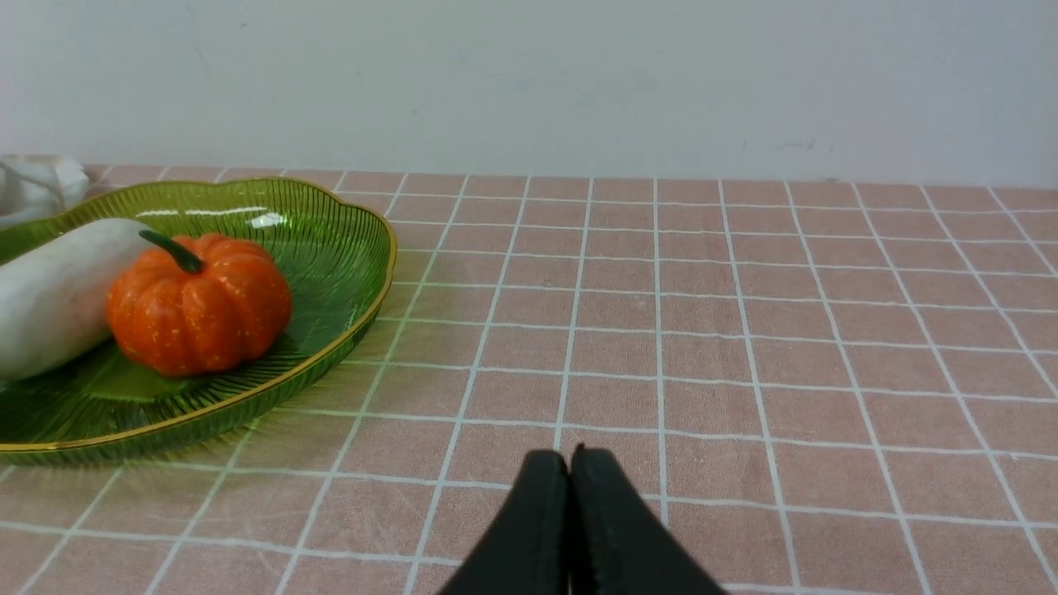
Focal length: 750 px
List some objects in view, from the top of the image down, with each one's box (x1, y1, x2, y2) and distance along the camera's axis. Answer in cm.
1. white cloth: [0, 155, 90, 229]; 49.3 cm
2. green plate: [0, 178, 397, 464]; 45.9 cm
3. white oblong vegetable: [0, 218, 152, 381]; 36.2 cm
4. orange pumpkin: [107, 231, 292, 378]; 35.2 cm

